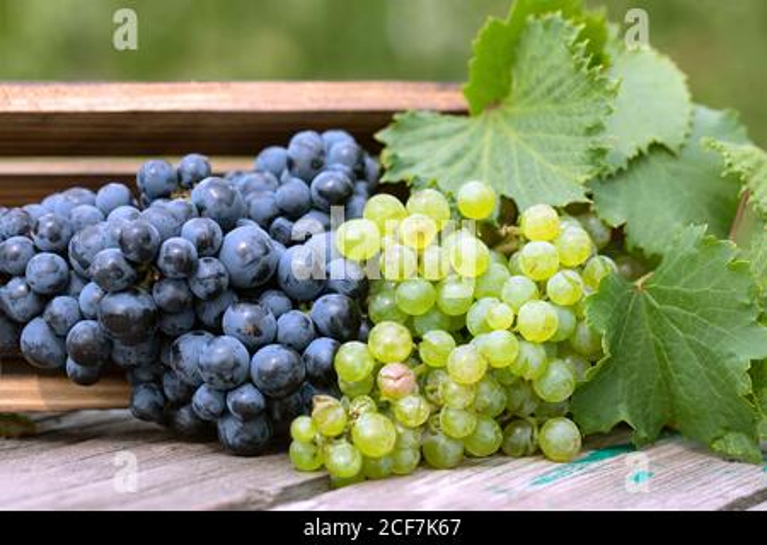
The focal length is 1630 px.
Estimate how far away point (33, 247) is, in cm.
52.4
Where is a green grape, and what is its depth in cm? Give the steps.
Position in the image: (430, 206)
Edge pixels: (411, 196), (449, 215)
Apparent size = √((449 - 411)² + (215 - 196)²) = 42 px
Real size ≈ 1.4 cm
Depth = focal length · real size / apparent size = 1630 · 1.4 / 42 = 54.3 cm
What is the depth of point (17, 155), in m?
0.604
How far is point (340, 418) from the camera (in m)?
0.496
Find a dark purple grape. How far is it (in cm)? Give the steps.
Position in the image: (128, 315)
Edge pixels: (99, 304), (155, 326)
Apparent size = √((155 - 99)² + (326 - 304)²) = 60 px
Real size ≈ 1.9 cm
Depth = focal length · real size / apparent size = 1630 · 1.9 / 60 = 51.6 cm
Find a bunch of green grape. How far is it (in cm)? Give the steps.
Position in the image: (457, 339)
Edge pixels: (334, 479), (570, 217)
Apparent size = √((570 - 334)² + (479 - 217)²) = 353 px
Real size ≈ 11.2 cm
Depth = focal length · real size / apparent size = 1630 · 11.2 / 353 = 51.7 cm
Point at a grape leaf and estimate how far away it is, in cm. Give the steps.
Position in the image: (515, 128)
Edge pixels: (384, 179), (612, 86)
Apparent size = √((612 - 384)² + (179 - 86)²) = 246 px
Real size ≈ 9.0 cm
Depth = focal length · real size / apparent size = 1630 · 9.0 / 246 = 59.6 cm
